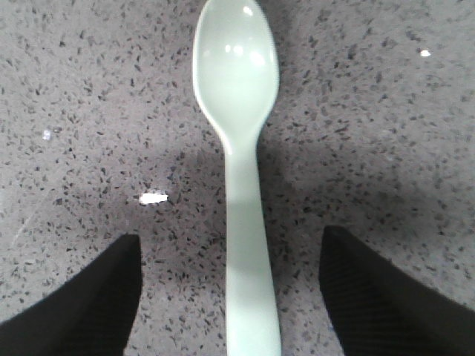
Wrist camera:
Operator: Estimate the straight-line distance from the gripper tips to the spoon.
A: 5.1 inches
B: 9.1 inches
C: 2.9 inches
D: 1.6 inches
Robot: C
